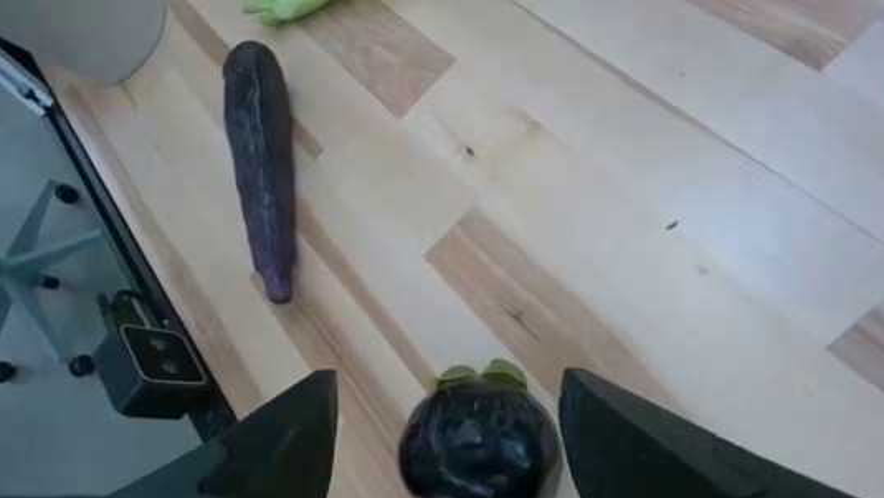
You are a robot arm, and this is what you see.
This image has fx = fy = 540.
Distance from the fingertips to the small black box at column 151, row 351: 9.4 inches.
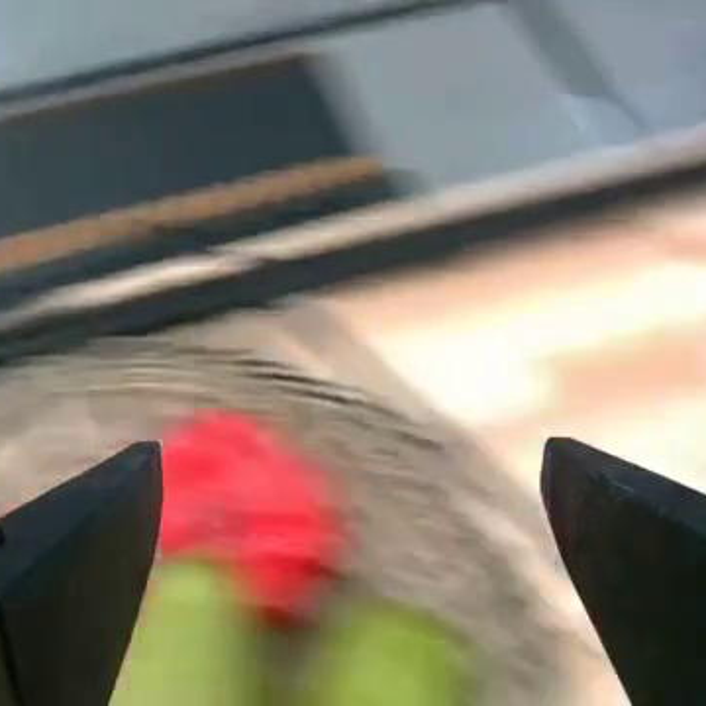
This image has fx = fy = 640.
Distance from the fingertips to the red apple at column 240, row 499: 4.9 inches.
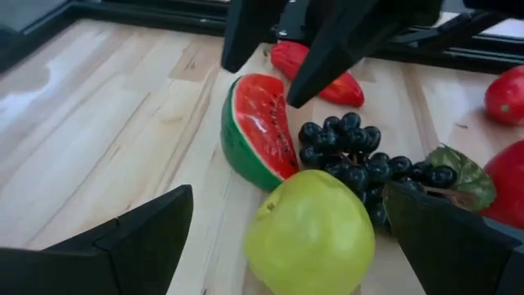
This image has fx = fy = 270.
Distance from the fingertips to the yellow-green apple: 1.3 inches.
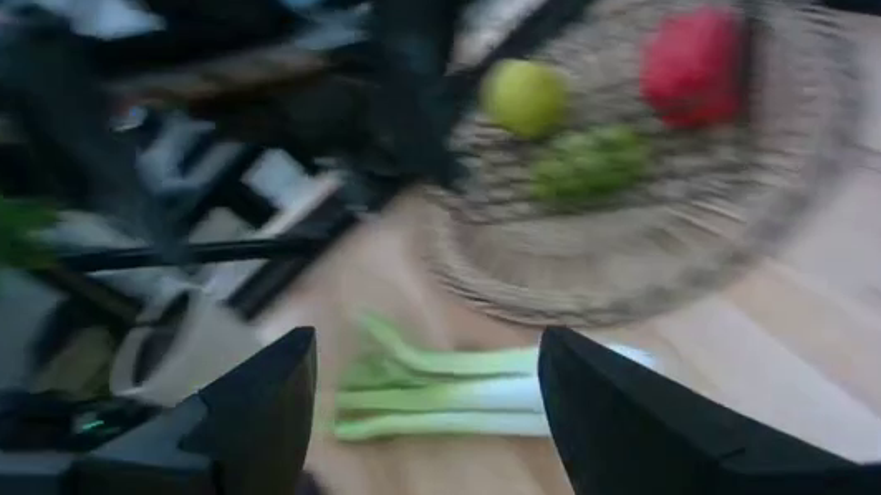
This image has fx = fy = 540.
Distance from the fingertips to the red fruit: 15.2 inches.
